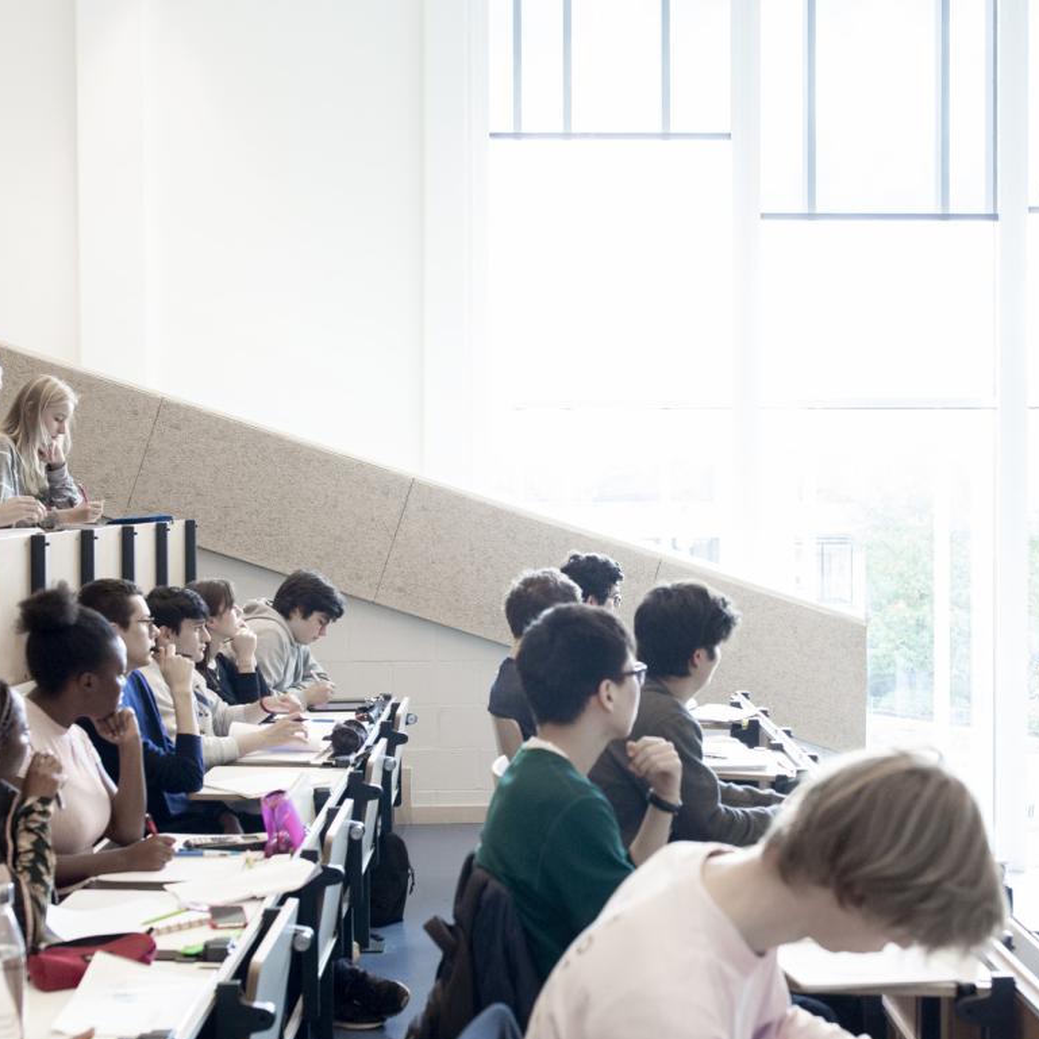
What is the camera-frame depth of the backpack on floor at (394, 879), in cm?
577.7
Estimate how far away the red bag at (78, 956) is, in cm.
270.5
